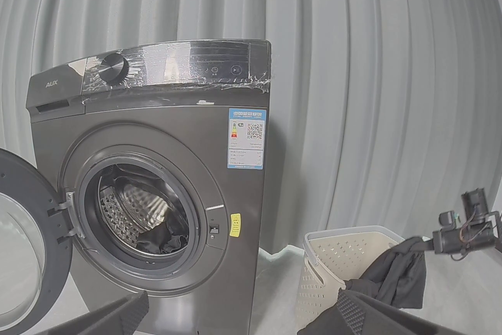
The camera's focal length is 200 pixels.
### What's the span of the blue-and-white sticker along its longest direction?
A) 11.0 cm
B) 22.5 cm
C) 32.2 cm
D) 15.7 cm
A) 11.0 cm

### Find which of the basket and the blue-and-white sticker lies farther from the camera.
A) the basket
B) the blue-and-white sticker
A) the basket

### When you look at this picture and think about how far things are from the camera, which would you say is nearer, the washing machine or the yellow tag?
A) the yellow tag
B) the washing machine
A) the yellow tag

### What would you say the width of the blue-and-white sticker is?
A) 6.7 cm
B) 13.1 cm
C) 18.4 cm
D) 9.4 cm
A) 6.7 cm

